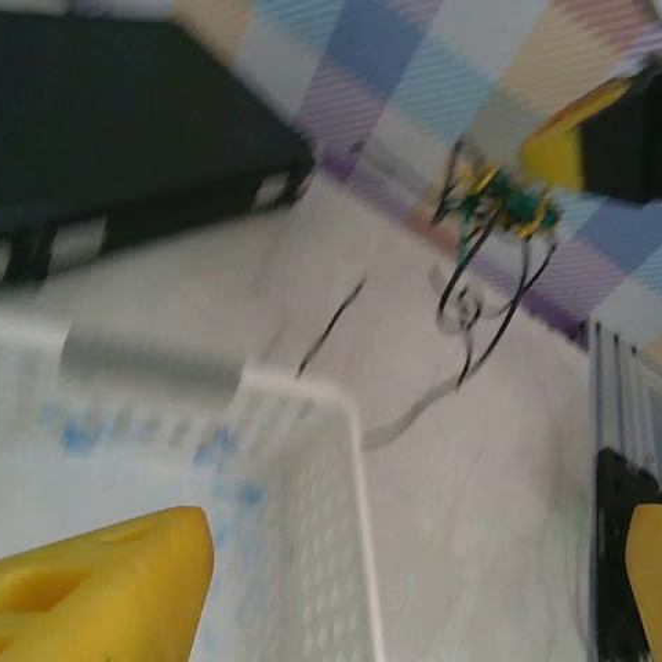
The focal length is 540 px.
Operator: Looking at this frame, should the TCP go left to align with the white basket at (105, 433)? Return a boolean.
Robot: true
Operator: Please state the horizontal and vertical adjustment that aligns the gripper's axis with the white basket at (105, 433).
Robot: left: 167 millimeters, down: 104 millimeters
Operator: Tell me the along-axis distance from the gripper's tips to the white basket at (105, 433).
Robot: 169 millimeters
